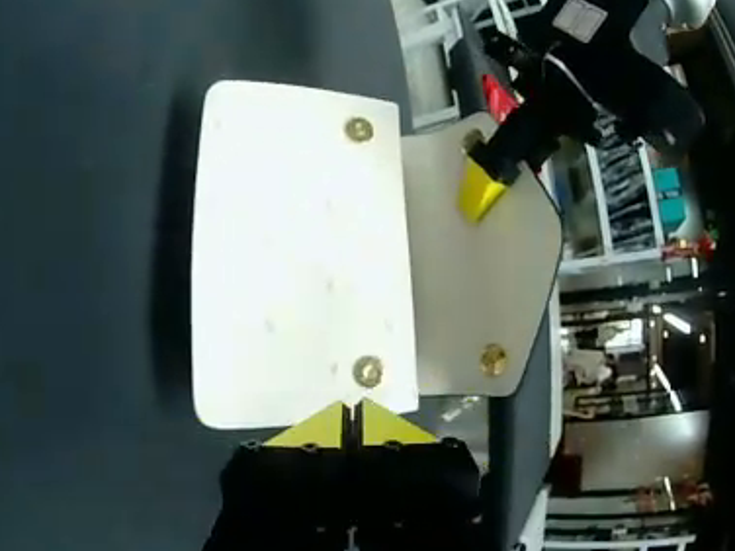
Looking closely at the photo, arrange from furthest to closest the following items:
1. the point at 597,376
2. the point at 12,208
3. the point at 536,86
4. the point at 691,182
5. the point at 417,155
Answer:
the point at 597,376
the point at 691,182
the point at 417,155
the point at 536,86
the point at 12,208

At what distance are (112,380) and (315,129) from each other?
18.8 centimetres

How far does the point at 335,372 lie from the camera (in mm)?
222

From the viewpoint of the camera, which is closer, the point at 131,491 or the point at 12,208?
the point at 12,208

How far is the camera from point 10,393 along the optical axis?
0.139 m

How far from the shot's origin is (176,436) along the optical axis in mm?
222

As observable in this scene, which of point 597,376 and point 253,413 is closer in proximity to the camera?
point 253,413

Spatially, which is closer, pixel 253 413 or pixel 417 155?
pixel 253 413

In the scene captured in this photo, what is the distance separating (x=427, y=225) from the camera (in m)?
0.287

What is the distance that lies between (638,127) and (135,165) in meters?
0.291

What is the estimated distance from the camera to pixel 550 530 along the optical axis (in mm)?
2188

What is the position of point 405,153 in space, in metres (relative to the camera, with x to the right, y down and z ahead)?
(0.029, -0.091, 0.300)

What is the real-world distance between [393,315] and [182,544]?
205 mm

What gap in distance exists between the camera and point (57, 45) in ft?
0.530

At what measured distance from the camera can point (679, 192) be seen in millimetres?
2011

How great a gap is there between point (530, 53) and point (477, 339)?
0.175 m

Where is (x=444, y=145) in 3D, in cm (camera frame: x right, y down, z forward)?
(5.5, -9.1, 28.0)

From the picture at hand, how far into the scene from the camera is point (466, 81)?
1.020m

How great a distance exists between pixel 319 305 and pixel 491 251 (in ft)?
0.378

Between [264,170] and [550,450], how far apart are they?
1730 mm

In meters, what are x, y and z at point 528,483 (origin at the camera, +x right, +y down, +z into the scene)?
(0.509, 0.661, 1.117)

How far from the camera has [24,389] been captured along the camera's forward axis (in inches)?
5.76

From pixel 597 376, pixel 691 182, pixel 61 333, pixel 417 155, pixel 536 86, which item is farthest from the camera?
pixel 597 376
